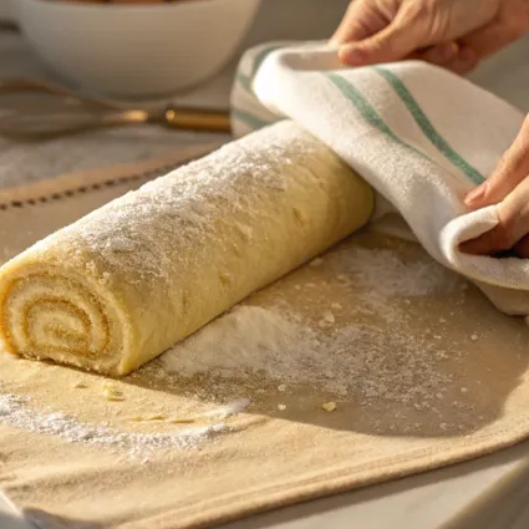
Is the rolled sponge cake located at (177, 252) less than 300 centimetres from the camera? (Y/N)

Y.

In three-dimensional space, how far apart are the white ceramic bowl located at (142, 29) and the white kitchen towel located at (452, 158)? Give it in cm. Don't use digits.

Thirty-three centimetres.

Estimate depth: the white kitchen towel located at (452, 158). Give it in cm. Don't use digits.

One hundred thirty-six centimetres.

